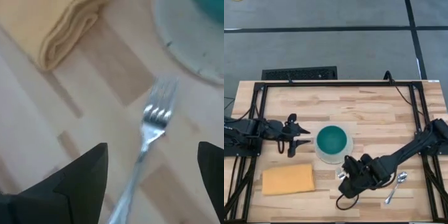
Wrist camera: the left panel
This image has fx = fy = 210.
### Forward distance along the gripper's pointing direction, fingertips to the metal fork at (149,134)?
Around 116mm

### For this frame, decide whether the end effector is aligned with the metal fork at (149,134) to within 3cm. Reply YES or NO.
NO

